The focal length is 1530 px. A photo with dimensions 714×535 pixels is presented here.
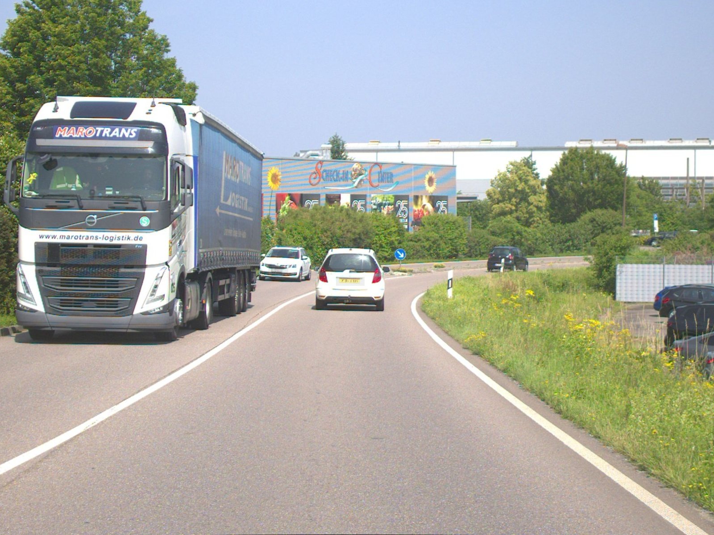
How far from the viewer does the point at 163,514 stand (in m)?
8.80

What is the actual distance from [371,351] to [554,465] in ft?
38.8

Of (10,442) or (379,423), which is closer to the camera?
(10,442)

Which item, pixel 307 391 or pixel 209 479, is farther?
pixel 307 391

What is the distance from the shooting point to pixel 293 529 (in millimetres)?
8328

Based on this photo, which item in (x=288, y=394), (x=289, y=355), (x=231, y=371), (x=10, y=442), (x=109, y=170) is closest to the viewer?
(x=10, y=442)

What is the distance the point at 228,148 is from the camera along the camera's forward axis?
29177 millimetres

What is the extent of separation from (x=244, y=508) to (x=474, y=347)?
14997mm

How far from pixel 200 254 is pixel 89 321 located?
8.13ft

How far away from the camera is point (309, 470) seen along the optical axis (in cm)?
1049

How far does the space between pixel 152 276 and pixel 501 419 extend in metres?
11.2

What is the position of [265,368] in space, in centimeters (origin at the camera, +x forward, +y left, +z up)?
(1923, 115, -127)

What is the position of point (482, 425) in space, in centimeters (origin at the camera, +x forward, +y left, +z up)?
(1331, -109, -136)

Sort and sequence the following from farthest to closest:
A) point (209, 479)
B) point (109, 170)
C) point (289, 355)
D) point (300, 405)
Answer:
point (109, 170)
point (289, 355)
point (300, 405)
point (209, 479)

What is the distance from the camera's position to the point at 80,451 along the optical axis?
11.4 metres

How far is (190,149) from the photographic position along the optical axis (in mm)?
24520

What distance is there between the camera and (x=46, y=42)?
153 feet

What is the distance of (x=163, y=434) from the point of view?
12.4 metres

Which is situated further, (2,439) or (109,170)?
(109,170)

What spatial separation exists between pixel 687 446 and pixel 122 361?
1145cm

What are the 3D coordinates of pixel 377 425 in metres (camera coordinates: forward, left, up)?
(13.36, -0.18, -1.37)

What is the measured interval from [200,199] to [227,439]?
41.1 feet

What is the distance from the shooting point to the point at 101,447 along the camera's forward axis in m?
11.6
